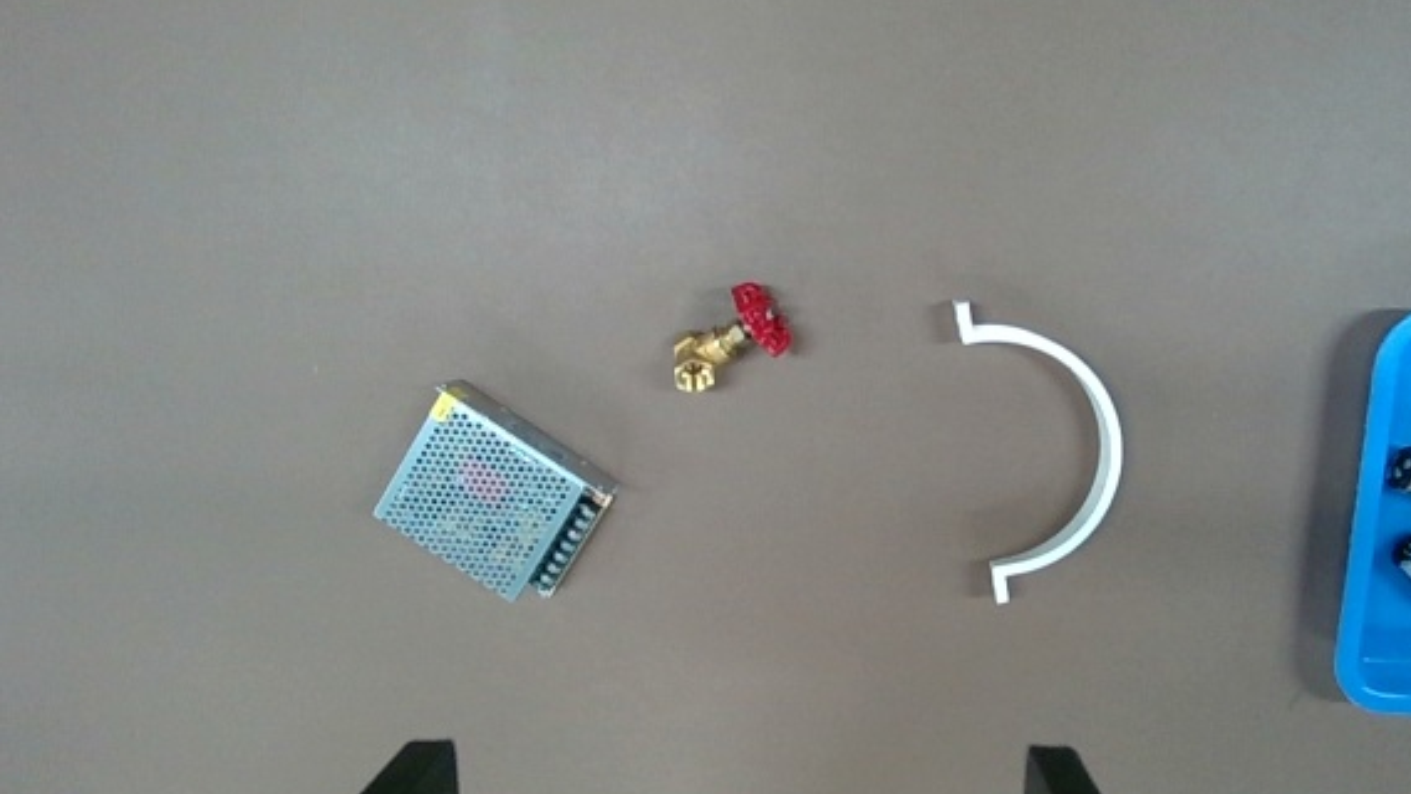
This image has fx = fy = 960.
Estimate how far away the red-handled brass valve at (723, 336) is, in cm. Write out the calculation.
Actual size ≈ 7.3 cm
Endpoints: (675, 360), (778, 310)
Apparent size = √((778 − 675)² + (360 − 310)²) = 114 px
Distance = focal length × actual size ÷ apparent size = 960 × 7.3 ÷ 114 = 61.5 cm
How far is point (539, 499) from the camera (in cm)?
63.0
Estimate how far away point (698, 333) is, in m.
0.626
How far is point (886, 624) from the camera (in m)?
0.657
